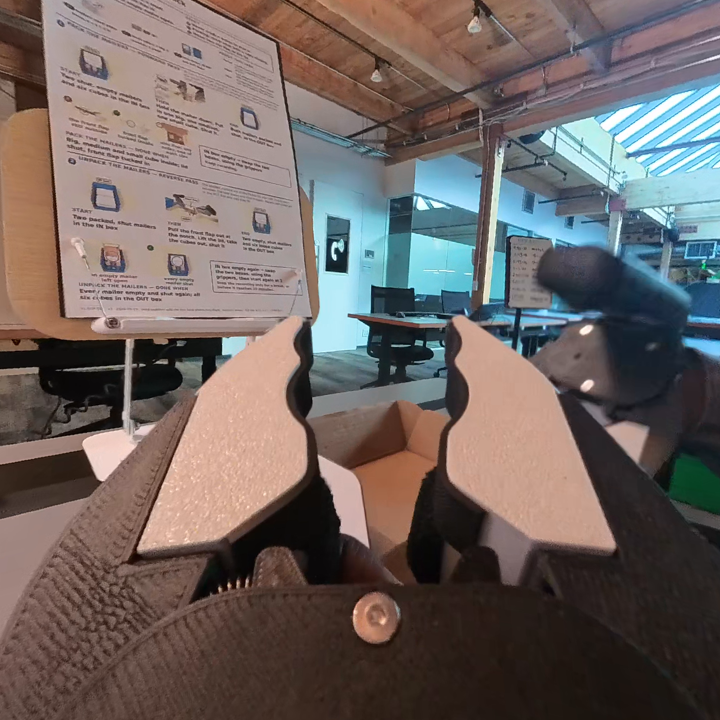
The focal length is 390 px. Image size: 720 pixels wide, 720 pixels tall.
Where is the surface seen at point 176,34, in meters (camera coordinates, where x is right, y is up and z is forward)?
(-0.231, 0.418, 0.502)

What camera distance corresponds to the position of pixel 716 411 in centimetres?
23.3

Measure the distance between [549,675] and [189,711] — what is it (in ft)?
0.131

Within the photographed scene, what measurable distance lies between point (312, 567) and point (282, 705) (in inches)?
1.91

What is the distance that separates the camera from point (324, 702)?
44 millimetres

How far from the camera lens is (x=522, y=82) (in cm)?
422.1

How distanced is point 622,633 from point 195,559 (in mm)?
61

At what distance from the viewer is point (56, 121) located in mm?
410

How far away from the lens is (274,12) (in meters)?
3.643

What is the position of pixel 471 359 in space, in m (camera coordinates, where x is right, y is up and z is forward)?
(0.030, 0.001, 0.102)

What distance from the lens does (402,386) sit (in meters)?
0.904

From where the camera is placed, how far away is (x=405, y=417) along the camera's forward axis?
402 millimetres

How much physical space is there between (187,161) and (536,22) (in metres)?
4.465

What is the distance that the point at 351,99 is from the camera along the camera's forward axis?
4743mm

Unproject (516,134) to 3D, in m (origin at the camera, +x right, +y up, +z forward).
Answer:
(1.885, 2.688, 4.453)

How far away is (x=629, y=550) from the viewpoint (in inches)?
2.32

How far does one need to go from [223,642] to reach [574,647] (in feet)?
0.138
